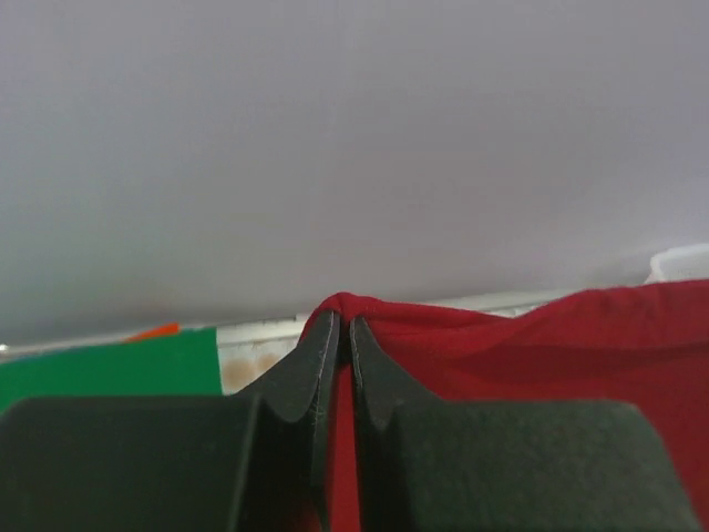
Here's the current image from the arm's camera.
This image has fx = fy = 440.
Tell me the distance from the viewpoint to the spot at pixel <342, 32>. No need to be exact. -> I'd say 27 centimeters.
How far off is the spot at pixel <193, 130> from whoever took this picture? No need to be exact. -> It's 30 centimeters away.
Checking: how far is the spot at pixel <410, 96> from my camera right now? No need to be exact. -> Roughly 33 centimeters from the viewpoint.
